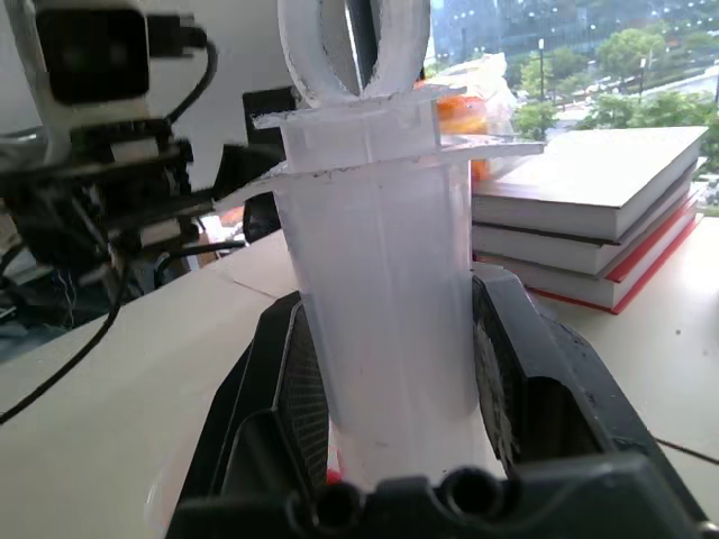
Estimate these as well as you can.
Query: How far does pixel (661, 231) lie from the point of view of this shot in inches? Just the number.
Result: 16.5
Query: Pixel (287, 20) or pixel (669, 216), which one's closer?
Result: pixel (287, 20)
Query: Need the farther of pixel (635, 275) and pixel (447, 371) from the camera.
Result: pixel (635, 275)
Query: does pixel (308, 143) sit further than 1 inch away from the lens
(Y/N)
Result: Y
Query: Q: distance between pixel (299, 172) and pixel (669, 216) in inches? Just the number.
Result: 18.9
